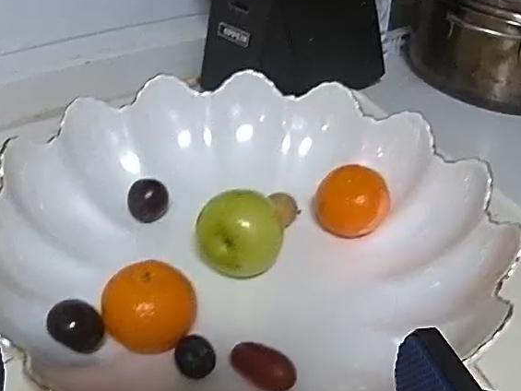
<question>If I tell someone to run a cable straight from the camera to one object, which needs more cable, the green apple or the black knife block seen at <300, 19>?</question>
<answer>The black knife block.</answer>
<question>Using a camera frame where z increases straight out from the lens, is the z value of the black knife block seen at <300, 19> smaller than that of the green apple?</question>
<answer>No.</answer>
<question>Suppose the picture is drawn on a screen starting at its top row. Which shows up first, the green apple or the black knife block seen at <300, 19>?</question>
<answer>The black knife block.</answer>
